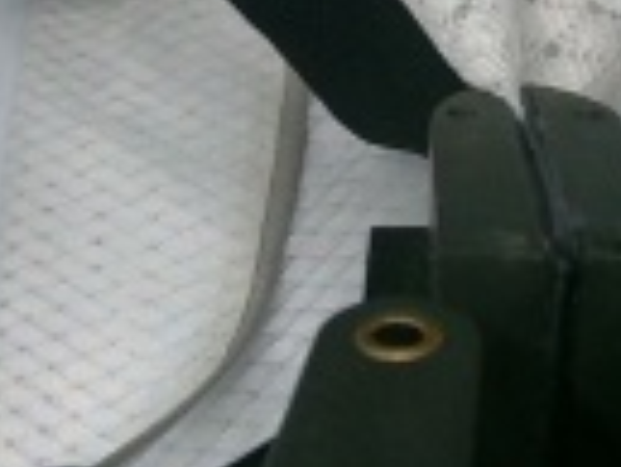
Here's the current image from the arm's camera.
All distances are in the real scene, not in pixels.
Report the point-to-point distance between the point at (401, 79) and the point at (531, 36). 4 cm
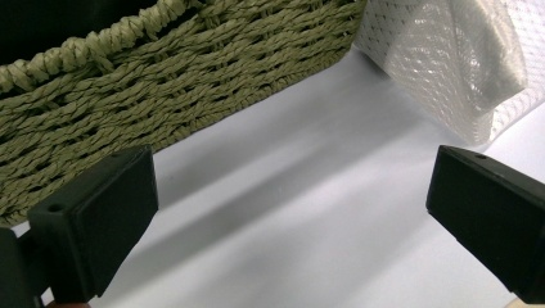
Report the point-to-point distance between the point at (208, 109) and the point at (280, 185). 5 cm
